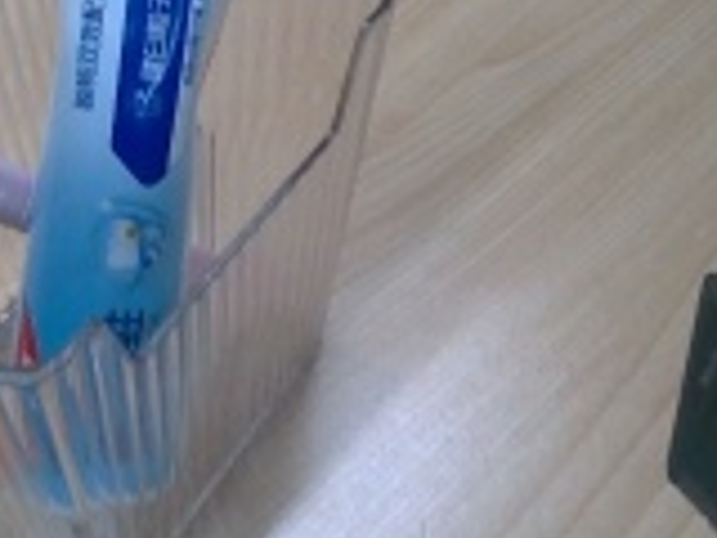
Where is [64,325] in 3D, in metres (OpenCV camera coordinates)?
(-0.055, 0.010, 0.176)

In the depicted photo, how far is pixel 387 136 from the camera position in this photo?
317mm

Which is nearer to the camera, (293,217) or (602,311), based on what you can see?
(293,217)

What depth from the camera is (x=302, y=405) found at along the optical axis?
9.80 inches

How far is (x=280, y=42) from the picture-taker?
20.6 centimetres

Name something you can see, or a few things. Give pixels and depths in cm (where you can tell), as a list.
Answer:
- clear ribbed holder [230, 284]
- toothpaste tube [132, 73]: 16.5 cm

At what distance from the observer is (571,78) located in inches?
13.49

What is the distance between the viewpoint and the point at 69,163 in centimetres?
16.8

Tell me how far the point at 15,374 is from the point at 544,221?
7.65 inches

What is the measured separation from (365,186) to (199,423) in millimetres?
125

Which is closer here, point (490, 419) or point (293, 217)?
point (293, 217)

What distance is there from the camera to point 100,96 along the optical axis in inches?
6.49

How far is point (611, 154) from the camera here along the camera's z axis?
319 mm

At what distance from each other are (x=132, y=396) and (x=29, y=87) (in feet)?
0.348

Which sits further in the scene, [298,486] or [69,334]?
[298,486]

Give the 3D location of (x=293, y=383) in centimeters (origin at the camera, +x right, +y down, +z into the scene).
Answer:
(-1.7, 3.0, 25.2)

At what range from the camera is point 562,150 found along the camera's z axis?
32.0 cm
